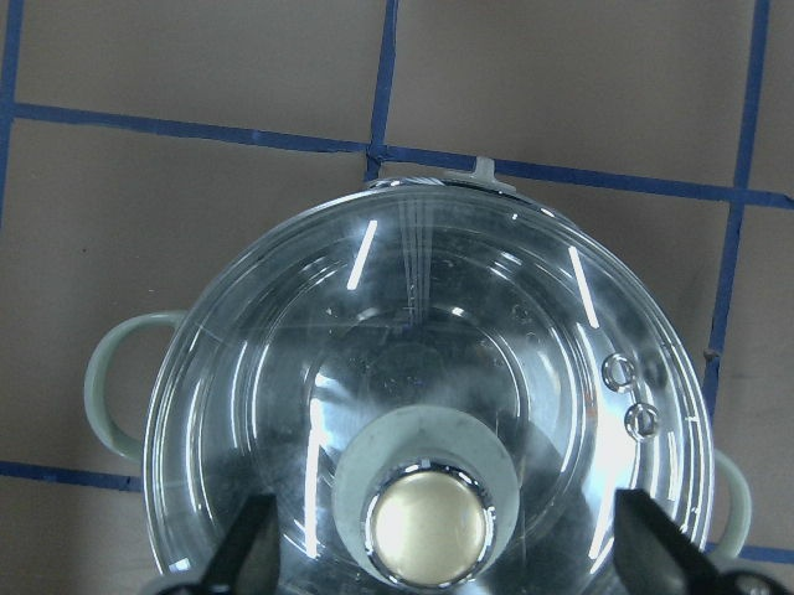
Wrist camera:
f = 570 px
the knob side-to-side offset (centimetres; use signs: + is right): -0.3
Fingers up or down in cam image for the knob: down
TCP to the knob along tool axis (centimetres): 2.6
